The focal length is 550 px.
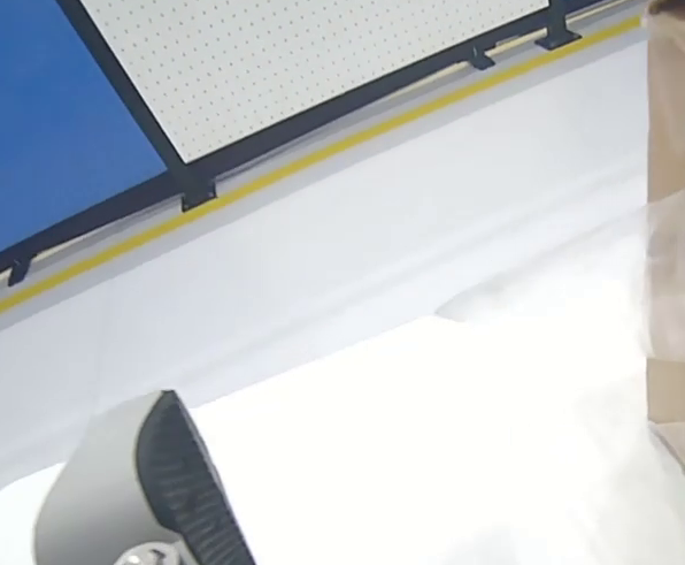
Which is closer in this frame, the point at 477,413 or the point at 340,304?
the point at 477,413

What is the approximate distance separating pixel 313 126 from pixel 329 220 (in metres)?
0.595

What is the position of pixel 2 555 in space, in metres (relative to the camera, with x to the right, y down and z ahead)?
(-0.192, 0.151, 0.314)

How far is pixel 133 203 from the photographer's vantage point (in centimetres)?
228.6

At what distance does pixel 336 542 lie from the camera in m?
0.232

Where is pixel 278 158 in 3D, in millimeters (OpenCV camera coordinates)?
(-229, -458, 2294)

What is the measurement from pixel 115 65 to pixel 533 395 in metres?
2.104

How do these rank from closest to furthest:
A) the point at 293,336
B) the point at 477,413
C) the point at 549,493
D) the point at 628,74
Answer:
the point at 549,493, the point at 477,413, the point at 293,336, the point at 628,74

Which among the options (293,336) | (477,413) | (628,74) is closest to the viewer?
(477,413)

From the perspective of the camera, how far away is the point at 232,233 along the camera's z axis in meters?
1.975

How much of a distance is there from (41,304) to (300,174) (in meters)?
1.014

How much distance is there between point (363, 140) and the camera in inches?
83.68

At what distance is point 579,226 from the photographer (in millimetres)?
1295

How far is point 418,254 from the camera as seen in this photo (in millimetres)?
1466

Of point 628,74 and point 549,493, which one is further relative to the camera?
point 628,74

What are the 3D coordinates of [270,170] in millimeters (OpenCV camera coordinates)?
(-253, -401, 2235)

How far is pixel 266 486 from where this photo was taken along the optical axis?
274mm

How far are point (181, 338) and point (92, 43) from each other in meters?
1.012

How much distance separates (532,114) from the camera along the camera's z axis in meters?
1.802

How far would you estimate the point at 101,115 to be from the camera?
212.2 cm

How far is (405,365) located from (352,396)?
0.110 ft

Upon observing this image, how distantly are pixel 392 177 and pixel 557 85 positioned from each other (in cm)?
64.0
